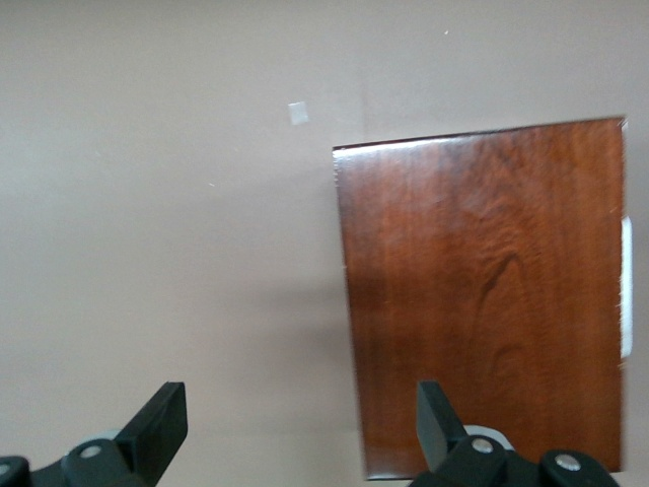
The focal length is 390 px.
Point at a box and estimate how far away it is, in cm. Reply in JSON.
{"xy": [487, 293], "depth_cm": 36.8}
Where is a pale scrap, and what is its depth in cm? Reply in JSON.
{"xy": [297, 112], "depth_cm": 56.2}
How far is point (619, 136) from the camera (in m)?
0.339
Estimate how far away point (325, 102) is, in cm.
55.7
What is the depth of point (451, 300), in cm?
37.2
